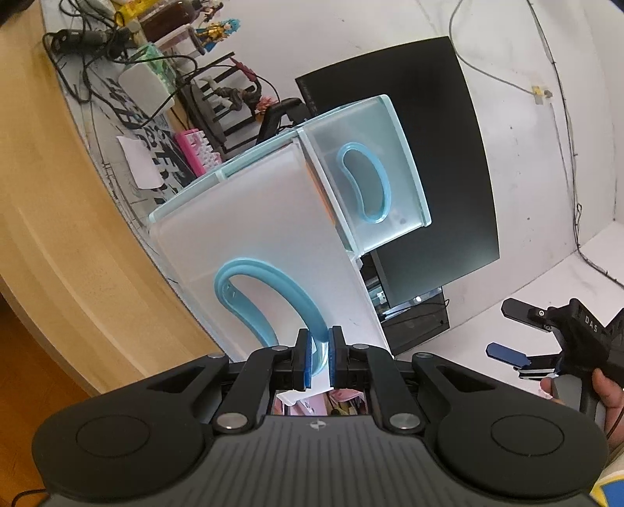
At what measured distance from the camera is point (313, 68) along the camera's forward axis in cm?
69.4

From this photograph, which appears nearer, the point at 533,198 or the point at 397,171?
the point at 397,171

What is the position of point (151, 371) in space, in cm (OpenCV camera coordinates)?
(-13.6, 8.5, 19.7)

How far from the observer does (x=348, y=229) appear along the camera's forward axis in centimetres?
31.6

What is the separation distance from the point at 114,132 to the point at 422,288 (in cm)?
72.7

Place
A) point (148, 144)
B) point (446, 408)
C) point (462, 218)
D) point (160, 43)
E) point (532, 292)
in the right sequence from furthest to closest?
1. point (532, 292)
2. point (462, 218)
3. point (160, 43)
4. point (148, 144)
5. point (446, 408)

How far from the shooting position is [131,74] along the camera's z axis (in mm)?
272

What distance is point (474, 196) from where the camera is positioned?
1.998 ft

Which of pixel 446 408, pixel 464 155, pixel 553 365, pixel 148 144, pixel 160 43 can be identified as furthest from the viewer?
pixel 464 155

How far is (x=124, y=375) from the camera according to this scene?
16.5 cm

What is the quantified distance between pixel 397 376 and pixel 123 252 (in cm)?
24.8

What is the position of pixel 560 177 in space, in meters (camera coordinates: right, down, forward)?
(1.106, -0.409, 0.942)

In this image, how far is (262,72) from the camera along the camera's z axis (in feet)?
2.24

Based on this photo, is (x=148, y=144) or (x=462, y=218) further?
(x=462, y=218)

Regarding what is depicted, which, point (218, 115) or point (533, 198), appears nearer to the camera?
point (218, 115)

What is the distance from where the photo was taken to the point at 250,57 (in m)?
0.65

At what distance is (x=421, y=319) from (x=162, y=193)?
0.87 metres

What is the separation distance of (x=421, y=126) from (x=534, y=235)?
3.151 feet

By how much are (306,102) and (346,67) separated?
106 millimetres

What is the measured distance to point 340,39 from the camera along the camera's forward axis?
25.89 inches

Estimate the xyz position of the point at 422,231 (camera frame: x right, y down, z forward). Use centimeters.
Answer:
(24.0, -8.3, 64.2)

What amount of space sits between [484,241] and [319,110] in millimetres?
519

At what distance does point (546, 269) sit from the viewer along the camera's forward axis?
1.17 metres
